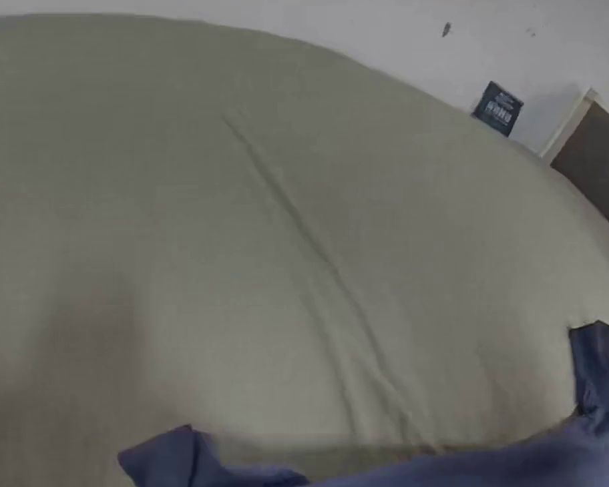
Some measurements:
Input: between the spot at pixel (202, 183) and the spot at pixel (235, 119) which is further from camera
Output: The spot at pixel (235, 119)
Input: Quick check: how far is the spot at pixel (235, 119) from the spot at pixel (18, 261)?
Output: 26.0 centimetres
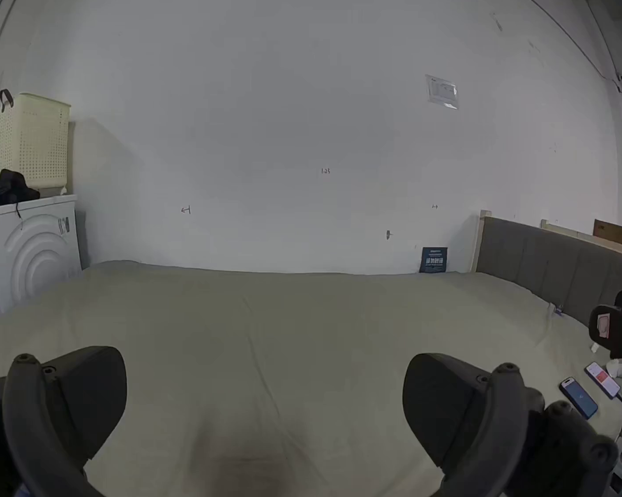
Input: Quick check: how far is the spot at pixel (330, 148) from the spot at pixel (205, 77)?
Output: 68.5 centimetres
